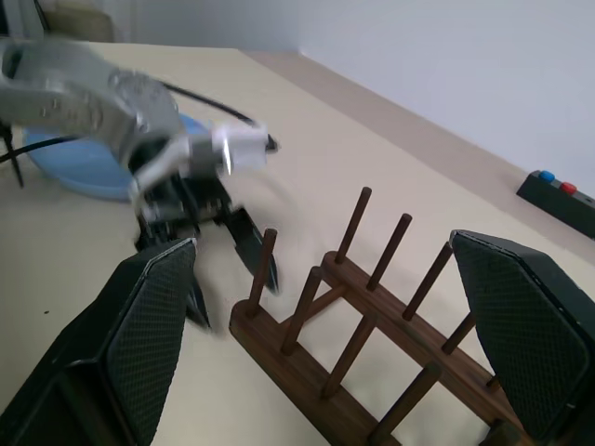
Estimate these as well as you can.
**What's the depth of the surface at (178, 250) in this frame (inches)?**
3.6 inches

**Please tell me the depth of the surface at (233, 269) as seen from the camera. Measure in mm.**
310 millimeters

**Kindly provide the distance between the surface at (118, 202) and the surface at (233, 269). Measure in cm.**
13.1 centimeters

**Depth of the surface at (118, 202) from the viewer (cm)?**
33.9 centimeters

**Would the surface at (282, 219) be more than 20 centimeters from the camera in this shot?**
yes

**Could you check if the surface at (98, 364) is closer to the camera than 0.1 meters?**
yes

